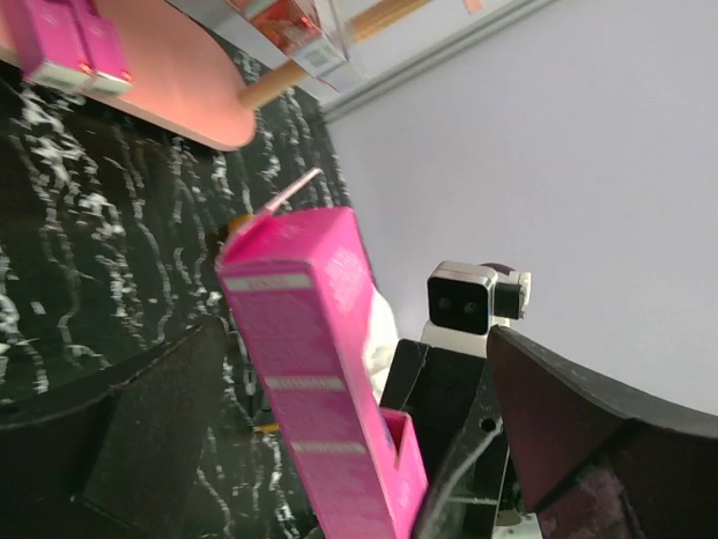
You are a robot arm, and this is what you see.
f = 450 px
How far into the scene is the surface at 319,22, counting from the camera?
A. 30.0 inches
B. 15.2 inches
B. 15.2 inches
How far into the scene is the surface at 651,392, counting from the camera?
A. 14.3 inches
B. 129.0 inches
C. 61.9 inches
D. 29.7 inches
D. 29.7 inches
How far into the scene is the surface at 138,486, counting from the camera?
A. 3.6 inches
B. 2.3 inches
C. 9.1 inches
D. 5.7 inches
A. 3.6 inches
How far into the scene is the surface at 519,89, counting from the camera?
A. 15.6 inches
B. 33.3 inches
B. 33.3 inches
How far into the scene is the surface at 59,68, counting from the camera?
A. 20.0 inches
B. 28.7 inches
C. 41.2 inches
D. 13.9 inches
D. 13.9 inches
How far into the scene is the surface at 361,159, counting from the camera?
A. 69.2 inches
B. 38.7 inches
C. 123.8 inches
B. 38.7 inches
